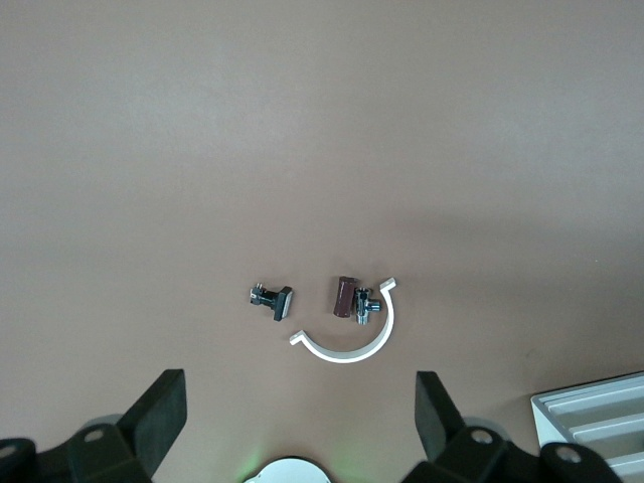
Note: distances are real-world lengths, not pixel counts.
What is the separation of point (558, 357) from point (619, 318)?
0.115 metres

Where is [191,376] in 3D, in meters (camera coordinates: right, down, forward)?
(-0.234, 0.230, 0.682)

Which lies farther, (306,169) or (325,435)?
(325,435)

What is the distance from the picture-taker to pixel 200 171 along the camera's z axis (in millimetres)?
605

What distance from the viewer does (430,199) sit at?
60.4 cm

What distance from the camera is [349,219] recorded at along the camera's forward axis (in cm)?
61.5

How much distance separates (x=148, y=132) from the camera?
59.4 centimetres

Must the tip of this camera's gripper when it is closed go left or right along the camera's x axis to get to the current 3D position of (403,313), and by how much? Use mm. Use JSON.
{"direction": "right", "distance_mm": 139}

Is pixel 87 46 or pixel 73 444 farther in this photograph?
pixel 87 46

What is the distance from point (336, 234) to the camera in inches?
24.43

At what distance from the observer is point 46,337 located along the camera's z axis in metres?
0.673

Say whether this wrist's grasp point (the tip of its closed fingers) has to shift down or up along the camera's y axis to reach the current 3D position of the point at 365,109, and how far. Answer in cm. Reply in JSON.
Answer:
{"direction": "up", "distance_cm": 26.5}

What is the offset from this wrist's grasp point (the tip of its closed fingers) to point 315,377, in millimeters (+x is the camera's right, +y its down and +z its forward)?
(-7, 167, 512)

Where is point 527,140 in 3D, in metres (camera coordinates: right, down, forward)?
(0.304, -0.158, 0.581)

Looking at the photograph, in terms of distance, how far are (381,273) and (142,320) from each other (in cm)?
41.3

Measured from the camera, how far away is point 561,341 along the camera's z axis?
64.9 centimetres

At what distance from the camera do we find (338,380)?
676 mm

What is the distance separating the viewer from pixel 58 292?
655 millimetres

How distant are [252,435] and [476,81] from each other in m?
0.697

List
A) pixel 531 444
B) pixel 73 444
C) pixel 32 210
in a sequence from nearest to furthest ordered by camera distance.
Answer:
pixel 73 444, pixel 32 210, pixel 531 444

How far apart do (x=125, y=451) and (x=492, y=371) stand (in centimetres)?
68.0

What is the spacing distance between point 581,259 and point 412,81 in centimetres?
38.8

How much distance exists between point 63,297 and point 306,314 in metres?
0.413

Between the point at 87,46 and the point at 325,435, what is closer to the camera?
the point at 87,46

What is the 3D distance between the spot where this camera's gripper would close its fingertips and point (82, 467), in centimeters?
8.7

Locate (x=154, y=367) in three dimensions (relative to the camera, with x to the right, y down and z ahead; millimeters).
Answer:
(-299, 214, 680)

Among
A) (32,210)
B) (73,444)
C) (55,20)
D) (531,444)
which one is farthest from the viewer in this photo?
(531,444)
